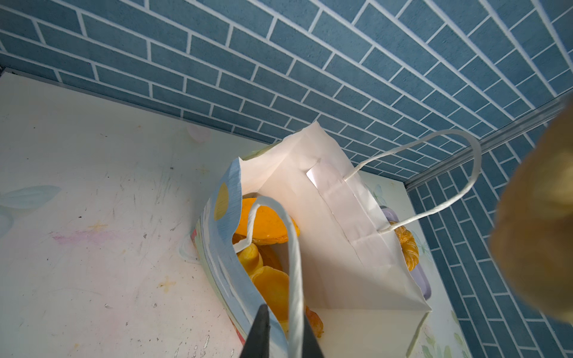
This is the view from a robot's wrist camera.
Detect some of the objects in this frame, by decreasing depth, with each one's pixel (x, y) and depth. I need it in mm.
1. orange toy food: [410, 251]; 598 mm
2. yellow toy food: [316, 325]; 226 mm

